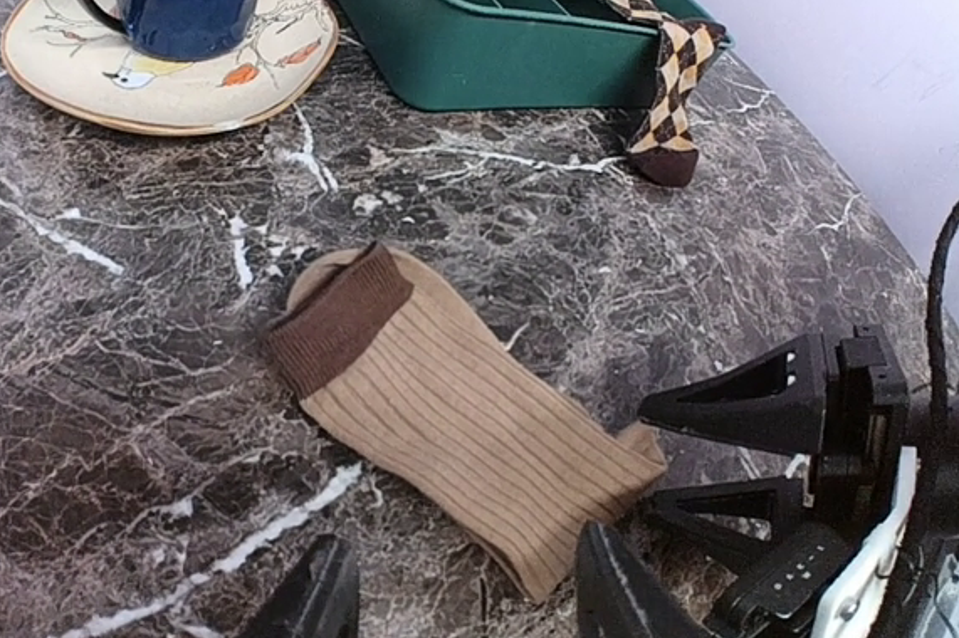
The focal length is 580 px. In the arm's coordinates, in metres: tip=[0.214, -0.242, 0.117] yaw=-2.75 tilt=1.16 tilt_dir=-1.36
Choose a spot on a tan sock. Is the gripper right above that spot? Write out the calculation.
Tan sock: pixel (388, 358)
Where the gripper would land: (349, 604)
Offset right in the image ≈ 0.006 m
Offset up in the image ≈ 0.094 m
Image right, in the arm's axes = (cos(yaw), sin(yaw)) = (cos(-2.75), sin(-2.75)) = (-0.924, -0.382)
Image up, in the arm's axes = (-sin(yaw), cos(yaw)) = (0.382, -0.924)
Move = offset right × image right + offset up × image up = 0.006 × (-0.924, -0.382) + 0.094 × (0.382, -0.924) = (0.030, -0.089) m
Target = tip + move = (0.214, -0.242) + (0.030, -0.089) = (0.244, -0.331) m
Distance to move = √(0.030² + (-0.089)²) = 0.094 m
Lined up (within 0.02 m)? 0.094 ≥ 0.02, so no
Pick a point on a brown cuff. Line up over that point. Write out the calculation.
Brown cuff: pixel (318, 341)
Where the gripper would land: (349, 604)
Offset right in the image ≈ -0.023 m
Offset up in the image ≈ 0.091 m
Image right, in the arm's axes = (cos(yaw), sin(yaw)) = (cos(-2.75), sin(-2.75)) = (-0.924, -0.382)
Image up, in the arm's axes = (-sin(yaw), cos(yaw)) = (0.382, -0.924)
Move = offset right × image right + offset up × image up = -0.023 × (-0.924, -0.382) + 0.091 × (0.382, -0.924) = (0.056, -0.075) m
Target = tip + move = (0.214, -0.242) + (0.056, -0.075) = (0.270, -0.317) m
Distance to move = √(0.056² + (-0.075)²) = 0.094 m
Already lined up (within 0.02 m)? 0.094 ≥ 0.02, so no
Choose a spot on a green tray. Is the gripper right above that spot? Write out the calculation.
Green tray: pixel (466, 26)
Where the gripper would land: (349, 604)
Offset right in the image ≈ 0.018 m
Offset up in the image ≈ 0.262 m
Image right, in the arm's axes = (cos(yaw), sin(yaw)) = (cos(-2.75), sin(-2.75)) = (-0.924, -0.382)
Image up, in the arm's axes = (-sin(yaw), cos(yaw)) = (0.382, -0.924)
Move = offset right × image right + offset up × image up = 0.018 × (-0.924, -0.382) + 0.262 × (0.382, -0.924) = (0.083, -0.249) m
Target = tip + move = (0.214, -0.242) + (0.083, -0.249) = (0.297, -0.491) m
Distance to move = √(0.083² + (-0.249)²) = 0.262 m
Lined up (within 0.02 m)? 0.262 ≥ 0.02, so no
